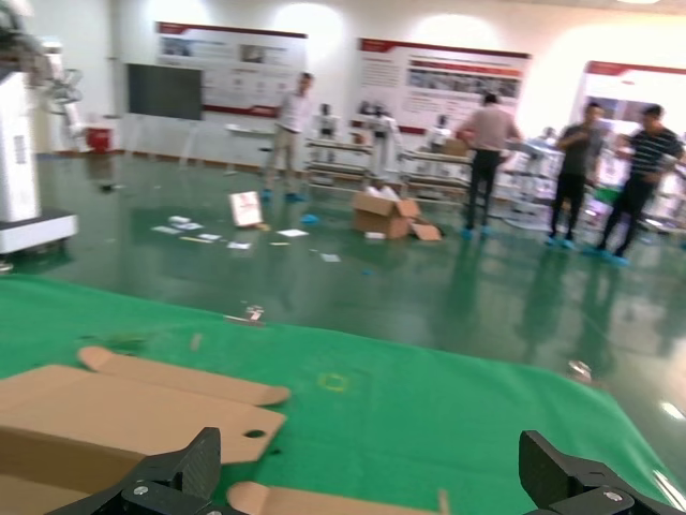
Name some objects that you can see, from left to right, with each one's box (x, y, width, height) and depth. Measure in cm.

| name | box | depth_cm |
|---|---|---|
| open brown cardboard box | [0, 352, 285, 163] | 39.9 |
| red bucket | [86, 127, 25, 27] | 655.9 |
| black display screen | [128, 63, 75, 57] | 651.4 |
| wall poster | [156, 23, 152, 94] | 623.1 |
| white board sign | [229, 191, 34, 36] | 420.1 |
| wall poster | [353, 39, 178, 95] | 568.3 |
| flattened brown cardboard box | [353, 192, 67, 47] | 430.7 |

